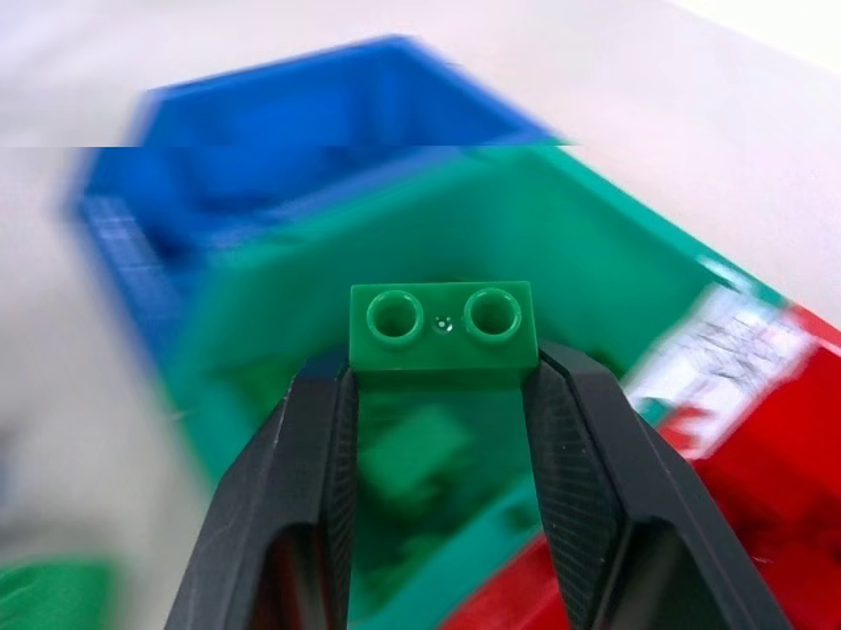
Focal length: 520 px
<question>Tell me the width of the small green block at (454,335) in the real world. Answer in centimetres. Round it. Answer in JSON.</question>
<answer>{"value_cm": 2}</answer>
